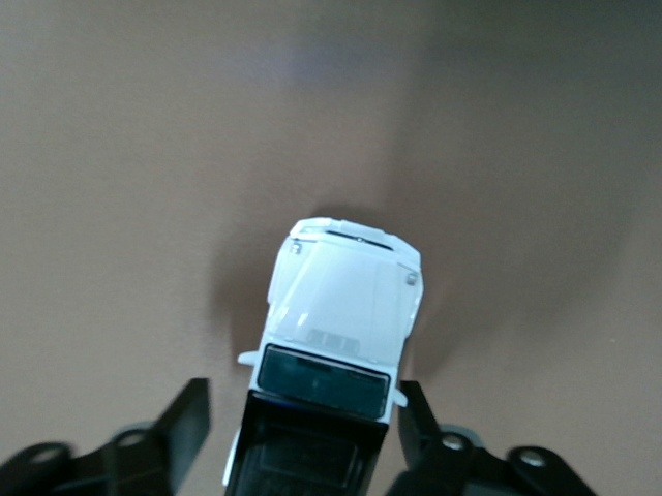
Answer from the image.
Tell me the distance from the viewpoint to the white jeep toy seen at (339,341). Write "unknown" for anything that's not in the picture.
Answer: Roughly 12.1cm
